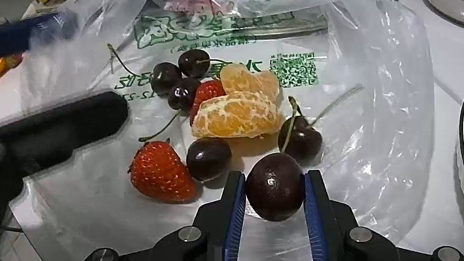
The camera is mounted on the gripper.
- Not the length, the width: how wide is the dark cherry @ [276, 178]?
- 0.026 m
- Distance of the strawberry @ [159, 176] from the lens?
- 0.151 m
